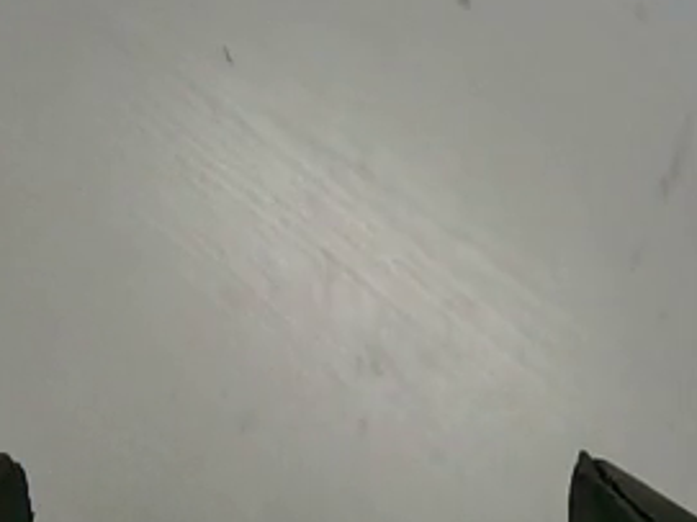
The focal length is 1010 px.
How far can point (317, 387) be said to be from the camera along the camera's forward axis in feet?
1.324

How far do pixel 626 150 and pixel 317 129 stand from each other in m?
0.127

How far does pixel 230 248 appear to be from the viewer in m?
0.414

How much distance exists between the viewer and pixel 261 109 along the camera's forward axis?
1.394 feet

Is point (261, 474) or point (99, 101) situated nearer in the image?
point (261, 474)

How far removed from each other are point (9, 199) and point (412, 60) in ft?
0.579

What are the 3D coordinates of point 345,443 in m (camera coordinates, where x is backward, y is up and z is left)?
(-0.399, -0.073, 0.001)

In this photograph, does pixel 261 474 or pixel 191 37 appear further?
pixel 191 37

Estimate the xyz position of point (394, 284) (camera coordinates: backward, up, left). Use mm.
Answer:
(-411, -10, -19)

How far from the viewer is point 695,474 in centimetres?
39.6

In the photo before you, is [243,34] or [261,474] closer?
[261,474]

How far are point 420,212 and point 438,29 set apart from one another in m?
0.078

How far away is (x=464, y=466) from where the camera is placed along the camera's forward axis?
39.7 centimetres

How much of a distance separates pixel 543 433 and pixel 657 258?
8.5 cm

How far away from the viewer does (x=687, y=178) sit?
419 millimetres

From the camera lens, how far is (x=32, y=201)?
0.418 metres

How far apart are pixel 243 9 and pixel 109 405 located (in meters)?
0.174

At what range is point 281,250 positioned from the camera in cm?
41.4

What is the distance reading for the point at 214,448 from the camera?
0.399 meters

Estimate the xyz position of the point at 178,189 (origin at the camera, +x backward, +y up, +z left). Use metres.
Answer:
(-0.419, 0.029, 0.070)
